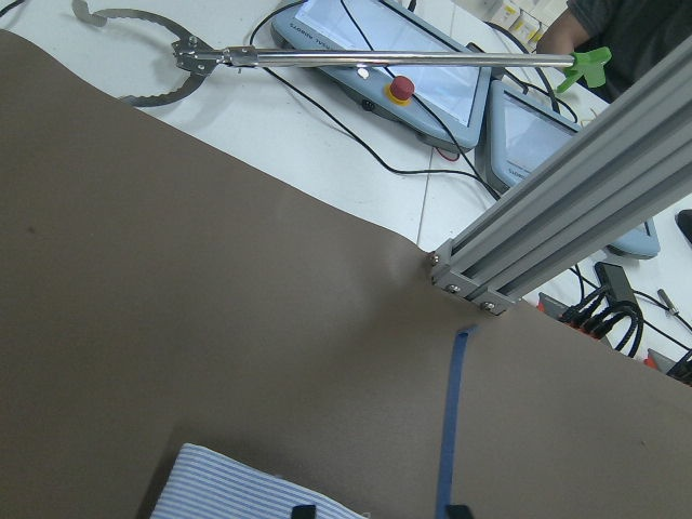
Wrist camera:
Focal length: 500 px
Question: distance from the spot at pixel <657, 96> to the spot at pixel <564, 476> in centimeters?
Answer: 25.0 cm

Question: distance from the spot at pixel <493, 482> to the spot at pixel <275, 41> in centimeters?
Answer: 56.7 cm

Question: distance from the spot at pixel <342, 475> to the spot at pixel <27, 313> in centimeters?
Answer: 18.5 cm

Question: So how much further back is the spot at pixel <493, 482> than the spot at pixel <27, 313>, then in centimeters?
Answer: 6.9 cm

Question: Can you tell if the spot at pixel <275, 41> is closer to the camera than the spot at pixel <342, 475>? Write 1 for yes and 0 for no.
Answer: 0

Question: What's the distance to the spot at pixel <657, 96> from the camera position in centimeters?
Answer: 24.6 cm

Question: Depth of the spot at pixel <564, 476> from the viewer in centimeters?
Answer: 34.7 cm

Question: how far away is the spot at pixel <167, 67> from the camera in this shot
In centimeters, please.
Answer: 53.8 cm

